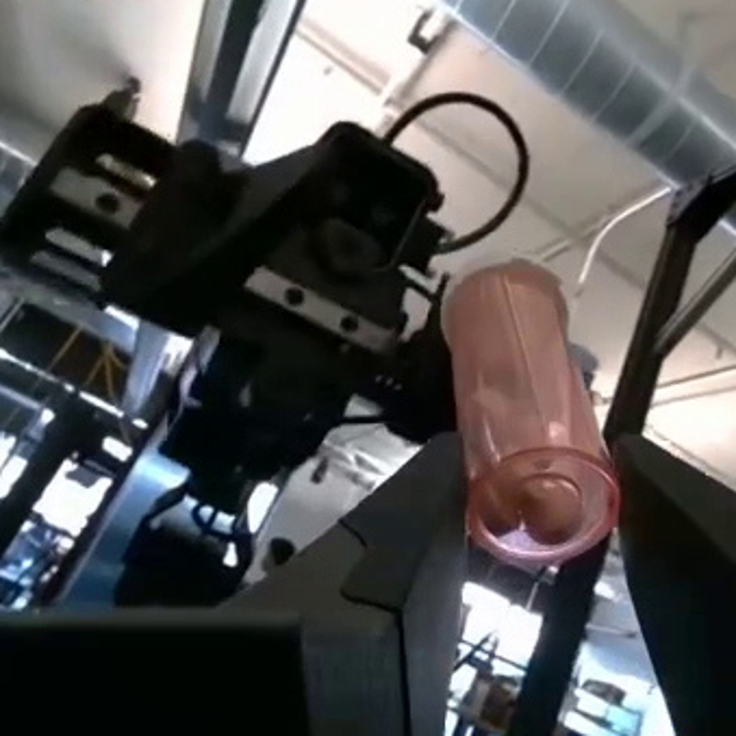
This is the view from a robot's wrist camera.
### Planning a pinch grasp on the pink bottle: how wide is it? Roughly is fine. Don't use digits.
Two centimetres.

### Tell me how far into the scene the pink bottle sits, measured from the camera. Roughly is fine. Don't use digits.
Ten centimetres.

